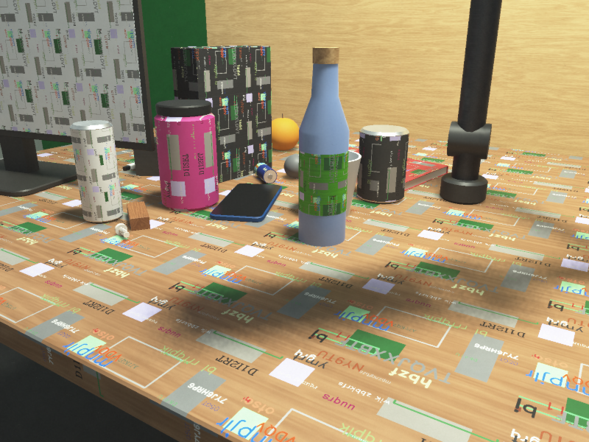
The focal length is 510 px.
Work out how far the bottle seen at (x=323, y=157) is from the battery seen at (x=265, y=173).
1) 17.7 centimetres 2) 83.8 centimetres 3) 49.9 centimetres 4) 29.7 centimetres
4) 29.7 centimetres

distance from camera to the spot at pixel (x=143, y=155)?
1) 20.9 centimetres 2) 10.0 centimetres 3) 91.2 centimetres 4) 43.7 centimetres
3) 91.2 centimetres

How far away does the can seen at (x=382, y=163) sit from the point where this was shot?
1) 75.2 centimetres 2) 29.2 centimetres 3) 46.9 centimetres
1) 75.2 centimetres

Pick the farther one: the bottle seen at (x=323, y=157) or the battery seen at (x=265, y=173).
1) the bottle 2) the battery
2) the battery

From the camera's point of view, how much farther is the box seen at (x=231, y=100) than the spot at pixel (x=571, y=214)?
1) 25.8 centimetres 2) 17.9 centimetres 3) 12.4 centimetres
3) 12.4 centimetres

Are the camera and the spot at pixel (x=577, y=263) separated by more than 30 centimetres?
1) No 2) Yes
2) Yes

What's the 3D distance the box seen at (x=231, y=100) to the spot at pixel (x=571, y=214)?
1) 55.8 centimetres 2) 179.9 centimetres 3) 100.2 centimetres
1) 55.8 centimetres

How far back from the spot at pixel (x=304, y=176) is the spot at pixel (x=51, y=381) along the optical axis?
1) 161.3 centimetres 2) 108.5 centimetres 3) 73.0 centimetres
2) 108.5 centimetres

